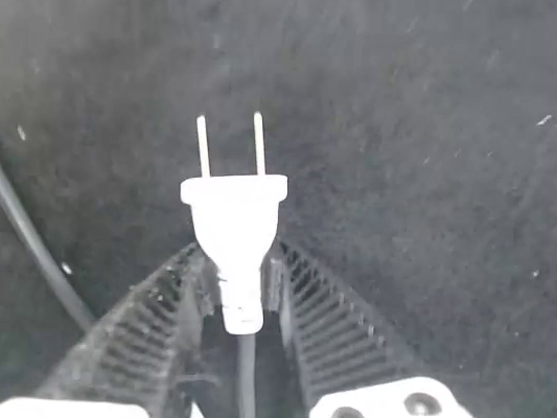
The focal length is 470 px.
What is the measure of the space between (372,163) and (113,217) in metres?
0.08

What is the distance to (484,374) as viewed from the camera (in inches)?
5.82

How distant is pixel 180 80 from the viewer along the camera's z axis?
0.444 ft

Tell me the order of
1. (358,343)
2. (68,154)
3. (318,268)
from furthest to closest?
1. (68,154)
2. (318,268)
3. (358,343)

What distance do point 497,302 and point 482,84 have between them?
66 millimetres

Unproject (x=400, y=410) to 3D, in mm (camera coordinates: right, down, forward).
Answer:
(19, 31, 75)

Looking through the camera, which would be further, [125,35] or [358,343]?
[125,35]

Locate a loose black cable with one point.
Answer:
[6, 196]

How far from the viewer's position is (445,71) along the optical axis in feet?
0.46

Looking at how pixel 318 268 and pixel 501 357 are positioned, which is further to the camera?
pixel 501 357

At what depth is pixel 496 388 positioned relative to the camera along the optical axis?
148 mm

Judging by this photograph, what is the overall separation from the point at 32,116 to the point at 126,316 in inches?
2.85

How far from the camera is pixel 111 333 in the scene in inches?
3.55

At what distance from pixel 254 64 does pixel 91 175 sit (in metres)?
0.06

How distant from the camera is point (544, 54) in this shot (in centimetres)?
14.4

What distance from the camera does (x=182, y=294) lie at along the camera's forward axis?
10.3cm

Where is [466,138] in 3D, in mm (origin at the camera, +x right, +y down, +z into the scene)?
(57, -21, 143)

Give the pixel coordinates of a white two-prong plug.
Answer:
(234, 205)

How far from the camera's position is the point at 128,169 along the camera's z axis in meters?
0.14
